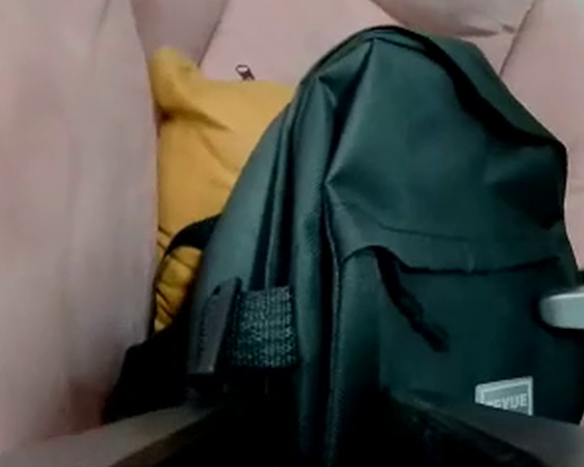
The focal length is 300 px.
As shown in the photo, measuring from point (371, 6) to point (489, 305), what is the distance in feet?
0.992

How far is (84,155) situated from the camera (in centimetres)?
9.6

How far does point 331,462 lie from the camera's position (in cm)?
8.2

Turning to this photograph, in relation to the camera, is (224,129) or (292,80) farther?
(292,80)

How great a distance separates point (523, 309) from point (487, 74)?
0.448ft

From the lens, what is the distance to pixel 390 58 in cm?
12.3

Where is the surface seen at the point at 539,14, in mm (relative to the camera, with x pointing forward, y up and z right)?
(277, 314, 330)

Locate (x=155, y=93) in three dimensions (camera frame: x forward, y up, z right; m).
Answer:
(0.156, 0.079, -0.078)

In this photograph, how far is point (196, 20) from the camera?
6.95 inches

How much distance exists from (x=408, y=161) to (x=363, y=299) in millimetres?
66

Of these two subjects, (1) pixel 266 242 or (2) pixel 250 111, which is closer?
(1) pixel 266 242

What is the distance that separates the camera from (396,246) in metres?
0.114

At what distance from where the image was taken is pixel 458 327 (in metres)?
0.121

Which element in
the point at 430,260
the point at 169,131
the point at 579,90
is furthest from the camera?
the point at 579,90

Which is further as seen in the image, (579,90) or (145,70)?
(579,90)

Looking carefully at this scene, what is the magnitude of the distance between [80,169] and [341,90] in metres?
0.106

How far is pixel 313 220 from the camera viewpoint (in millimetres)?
104

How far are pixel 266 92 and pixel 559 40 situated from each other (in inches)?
17.00

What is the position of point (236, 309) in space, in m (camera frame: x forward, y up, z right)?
(0.097, -0.025, -0.019)

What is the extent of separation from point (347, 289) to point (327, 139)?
0.059 m

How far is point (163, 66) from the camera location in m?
0.156

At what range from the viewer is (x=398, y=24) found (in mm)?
278

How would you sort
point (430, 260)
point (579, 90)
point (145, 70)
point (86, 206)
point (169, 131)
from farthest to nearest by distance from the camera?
point (579, 90) > point (169, 131) > point (145, 70) > point (430, 260) > point (86, 206)
